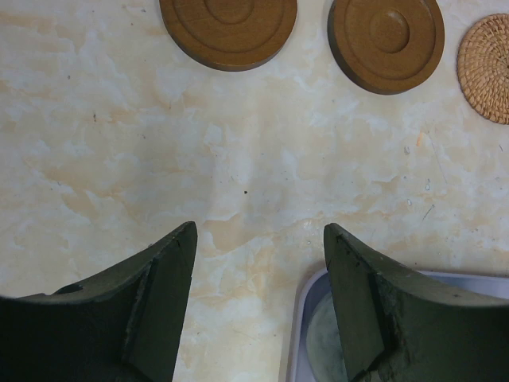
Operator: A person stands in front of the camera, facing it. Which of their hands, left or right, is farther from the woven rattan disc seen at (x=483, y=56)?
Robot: Right
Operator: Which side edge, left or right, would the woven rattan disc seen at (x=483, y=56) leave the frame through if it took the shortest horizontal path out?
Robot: Right
